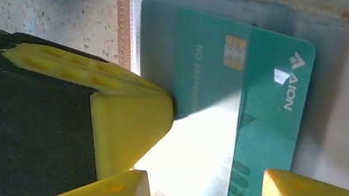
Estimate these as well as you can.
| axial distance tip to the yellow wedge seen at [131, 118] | 1.0 in |
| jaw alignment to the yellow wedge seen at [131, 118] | 1.0 in left; 0.2 in up |
